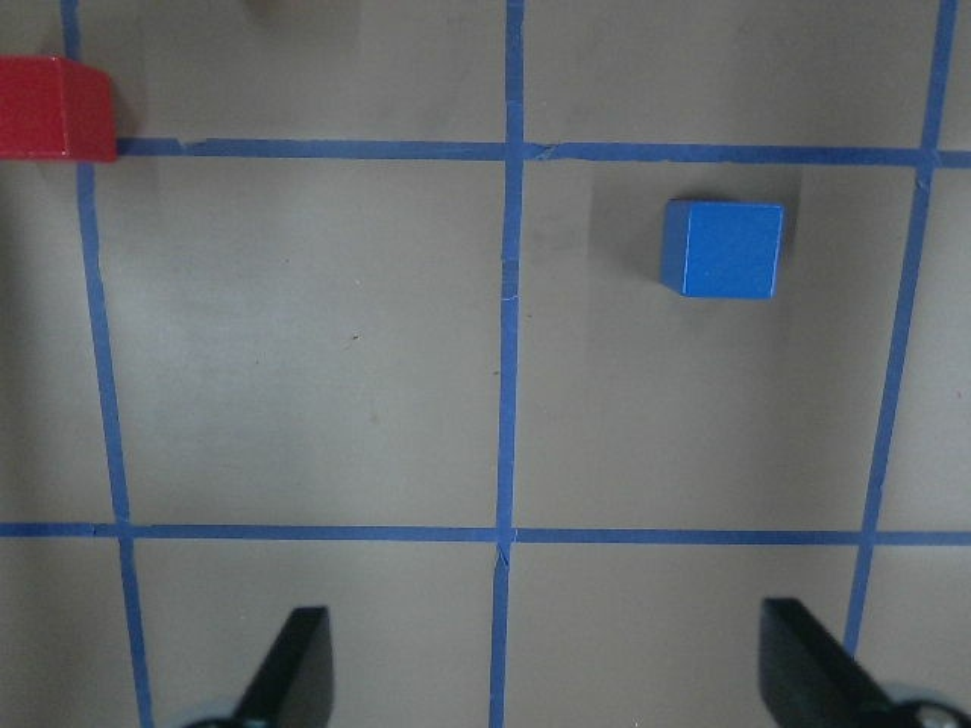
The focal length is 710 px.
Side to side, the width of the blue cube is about 6.2 cm.
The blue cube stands 5.2 cm high.
